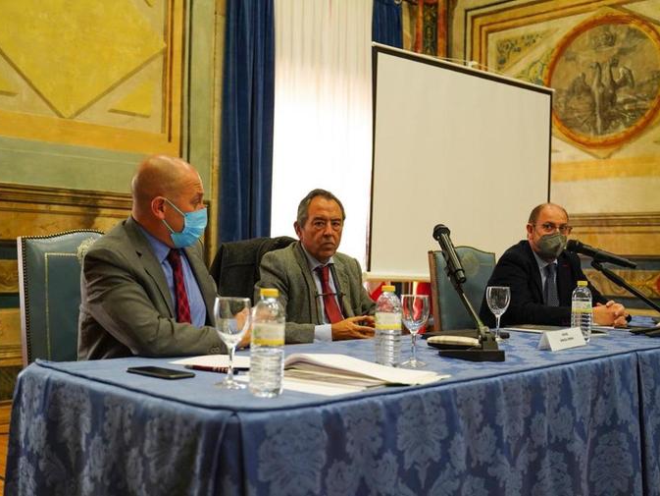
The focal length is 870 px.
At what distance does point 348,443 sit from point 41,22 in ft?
12.9

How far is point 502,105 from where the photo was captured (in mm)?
6220

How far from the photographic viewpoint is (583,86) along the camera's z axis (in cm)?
664

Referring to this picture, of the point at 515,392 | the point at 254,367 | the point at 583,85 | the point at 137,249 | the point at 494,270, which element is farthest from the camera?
the point at 583,85

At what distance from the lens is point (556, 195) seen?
6894 millimetres

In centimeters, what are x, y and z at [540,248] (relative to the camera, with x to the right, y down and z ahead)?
(93, 0, 385)

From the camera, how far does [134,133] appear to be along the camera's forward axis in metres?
5.18

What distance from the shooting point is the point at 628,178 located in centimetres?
643

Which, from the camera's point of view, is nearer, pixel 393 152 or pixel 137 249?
pixel 137 249

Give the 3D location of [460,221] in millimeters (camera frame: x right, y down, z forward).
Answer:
(898, -182, 5984)

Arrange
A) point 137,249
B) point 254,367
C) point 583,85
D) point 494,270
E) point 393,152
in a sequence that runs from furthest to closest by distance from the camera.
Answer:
1. point 583,85
2. point 393,152
3. point 494,270
4. point 137,249
5. point 254,367

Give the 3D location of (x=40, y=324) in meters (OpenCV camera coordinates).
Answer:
(-0.88, 0.23, 2.63)

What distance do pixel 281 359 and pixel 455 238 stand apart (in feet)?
14.7

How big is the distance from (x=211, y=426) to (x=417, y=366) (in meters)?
0.79

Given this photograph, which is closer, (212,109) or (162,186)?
(162,186)

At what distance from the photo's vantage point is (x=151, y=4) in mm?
5246

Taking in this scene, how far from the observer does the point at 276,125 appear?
19.9ft

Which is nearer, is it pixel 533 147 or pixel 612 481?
pixel 612 481

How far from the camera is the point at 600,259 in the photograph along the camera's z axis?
306 centimetres

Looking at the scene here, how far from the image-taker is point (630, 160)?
6423 mm

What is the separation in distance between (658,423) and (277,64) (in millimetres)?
4212

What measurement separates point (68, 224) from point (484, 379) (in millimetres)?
3532

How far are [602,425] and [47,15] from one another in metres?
3.83
